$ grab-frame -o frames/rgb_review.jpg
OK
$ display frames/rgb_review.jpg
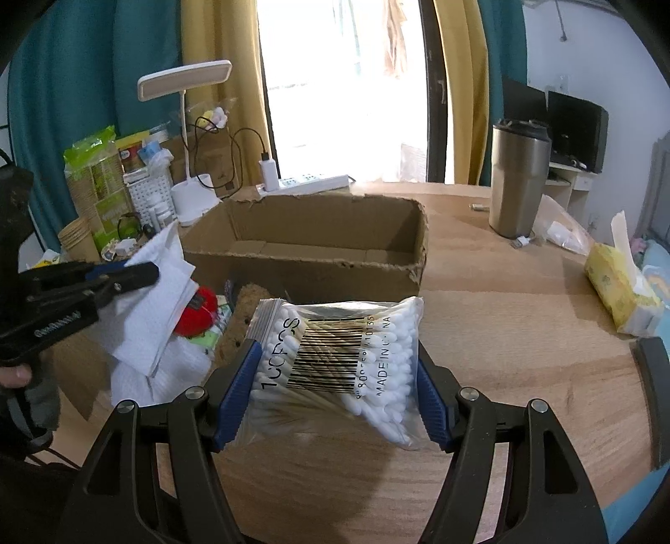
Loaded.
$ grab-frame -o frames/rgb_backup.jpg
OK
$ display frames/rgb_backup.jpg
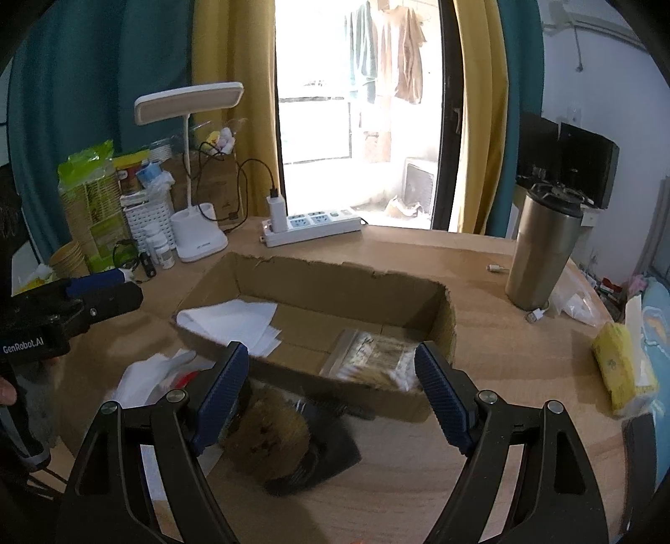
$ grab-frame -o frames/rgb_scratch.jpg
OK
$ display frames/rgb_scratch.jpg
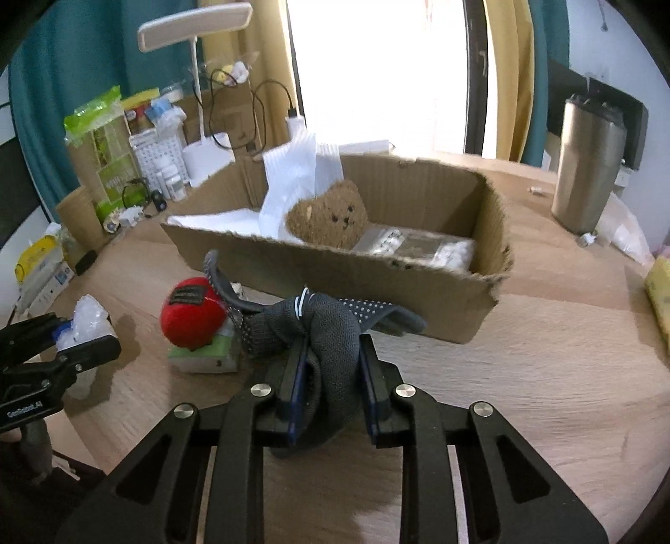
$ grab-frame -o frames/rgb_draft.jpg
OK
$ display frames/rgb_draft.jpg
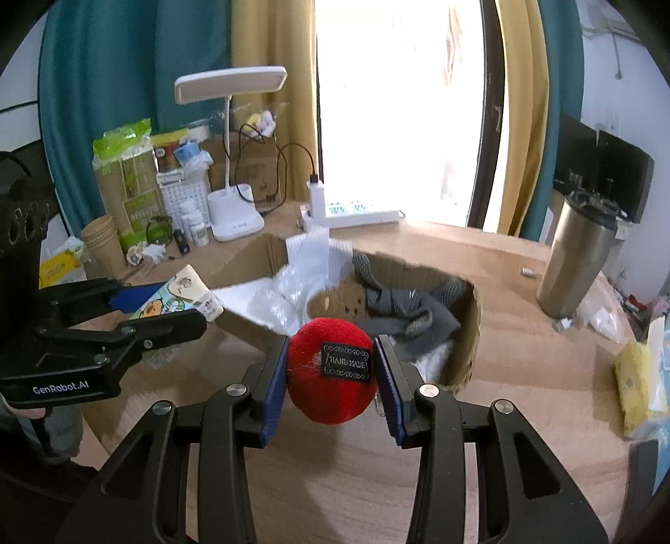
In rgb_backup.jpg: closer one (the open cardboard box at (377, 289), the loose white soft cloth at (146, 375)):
The loose white soft cloth.
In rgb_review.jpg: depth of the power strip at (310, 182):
49.1 cm.
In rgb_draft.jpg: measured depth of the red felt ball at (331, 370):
10.2 cm.
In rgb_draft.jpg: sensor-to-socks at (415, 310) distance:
24.1 cm.
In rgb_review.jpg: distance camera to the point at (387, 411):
7.9 cm.
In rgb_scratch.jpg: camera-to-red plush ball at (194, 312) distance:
13.2 cm.
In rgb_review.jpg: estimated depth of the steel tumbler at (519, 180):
25.3 cm.
